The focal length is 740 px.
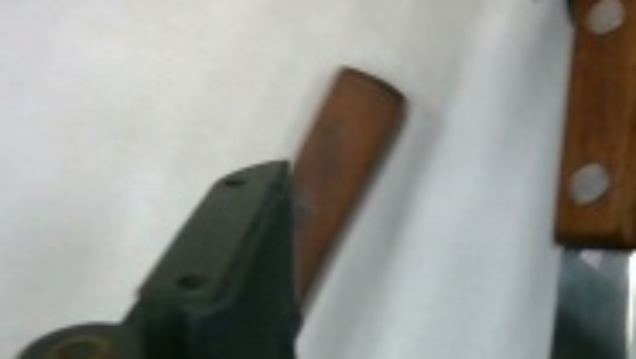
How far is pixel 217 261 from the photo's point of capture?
3.15 inches

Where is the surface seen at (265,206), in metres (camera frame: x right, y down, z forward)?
(-0.006, 0.003, 0.093)

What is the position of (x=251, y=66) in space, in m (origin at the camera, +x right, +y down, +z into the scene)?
(-0.014, -0.025, 0.165)

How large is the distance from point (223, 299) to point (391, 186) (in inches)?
3.73

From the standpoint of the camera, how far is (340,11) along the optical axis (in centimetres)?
16.5

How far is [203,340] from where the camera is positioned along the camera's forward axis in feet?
0.23

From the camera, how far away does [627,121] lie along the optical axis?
10.3 centimetres

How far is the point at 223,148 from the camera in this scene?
0.17 meters

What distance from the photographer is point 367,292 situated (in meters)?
0.16

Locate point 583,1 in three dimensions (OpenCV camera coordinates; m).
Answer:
(0.045, -0.030, 0.120)

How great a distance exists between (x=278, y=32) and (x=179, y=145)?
3.3cm

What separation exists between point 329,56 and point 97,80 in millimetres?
50

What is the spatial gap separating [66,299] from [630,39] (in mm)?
124

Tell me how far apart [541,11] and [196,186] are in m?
0.09

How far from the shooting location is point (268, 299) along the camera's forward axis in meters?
0.09

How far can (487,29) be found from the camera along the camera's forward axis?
0.17 metres

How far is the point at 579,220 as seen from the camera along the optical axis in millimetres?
94
